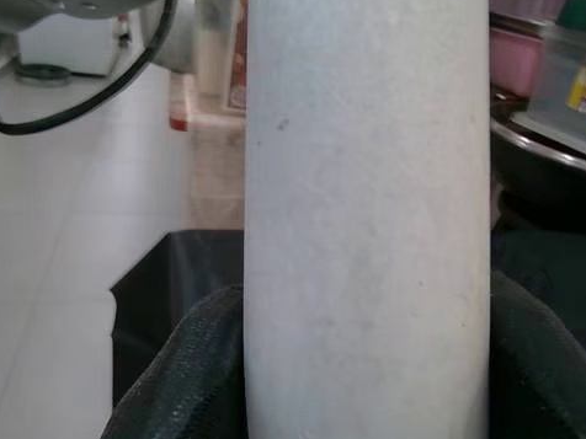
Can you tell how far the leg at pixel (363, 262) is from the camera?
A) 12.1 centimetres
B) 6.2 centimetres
B)
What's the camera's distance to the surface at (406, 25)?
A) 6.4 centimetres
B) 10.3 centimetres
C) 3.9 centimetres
A)
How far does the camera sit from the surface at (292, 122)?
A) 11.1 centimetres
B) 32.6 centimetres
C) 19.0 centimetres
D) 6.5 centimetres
D)
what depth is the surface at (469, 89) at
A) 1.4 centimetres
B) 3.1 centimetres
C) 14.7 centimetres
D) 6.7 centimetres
D)
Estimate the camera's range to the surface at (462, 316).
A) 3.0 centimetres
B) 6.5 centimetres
B)
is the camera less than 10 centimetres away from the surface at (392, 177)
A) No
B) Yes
B)
